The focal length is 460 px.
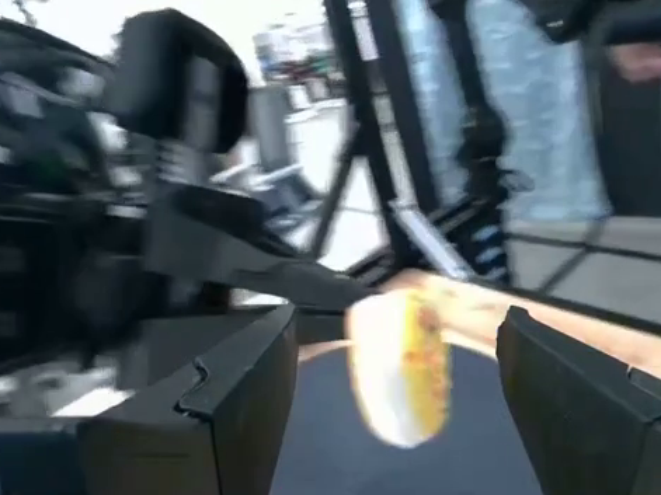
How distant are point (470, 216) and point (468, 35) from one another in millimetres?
297

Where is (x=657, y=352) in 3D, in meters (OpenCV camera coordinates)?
(0.303, 0.098, 0.395)

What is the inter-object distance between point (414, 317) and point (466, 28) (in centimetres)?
74.5

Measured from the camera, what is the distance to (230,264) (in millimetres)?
146

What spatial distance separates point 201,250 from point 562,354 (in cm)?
11.0

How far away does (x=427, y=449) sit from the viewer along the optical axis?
1.266 feet

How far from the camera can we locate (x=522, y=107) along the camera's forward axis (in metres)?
2.139

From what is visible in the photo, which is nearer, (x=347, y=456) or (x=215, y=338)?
(x=215, y=338)

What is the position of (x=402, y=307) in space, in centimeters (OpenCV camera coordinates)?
(1.9, 1.6, 11.7)

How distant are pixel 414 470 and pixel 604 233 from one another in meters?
2.200

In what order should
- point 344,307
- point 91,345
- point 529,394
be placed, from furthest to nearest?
point 91,345
point 344,307
point 529,394

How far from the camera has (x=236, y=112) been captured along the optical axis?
0.192m

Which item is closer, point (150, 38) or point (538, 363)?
point (538, 363)

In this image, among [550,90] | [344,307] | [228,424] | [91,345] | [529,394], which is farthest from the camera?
[550,90]

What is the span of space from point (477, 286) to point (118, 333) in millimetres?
510

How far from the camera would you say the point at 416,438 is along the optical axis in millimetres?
111

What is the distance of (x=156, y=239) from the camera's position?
5.89 inches

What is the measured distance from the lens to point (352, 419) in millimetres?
446

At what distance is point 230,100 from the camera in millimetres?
189

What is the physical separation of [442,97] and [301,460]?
2210 millimetres

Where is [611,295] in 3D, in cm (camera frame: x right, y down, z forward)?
(111.4, 18.9, 171.3)

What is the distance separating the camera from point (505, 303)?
0.539 meters

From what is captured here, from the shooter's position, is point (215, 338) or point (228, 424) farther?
point (215, 338)
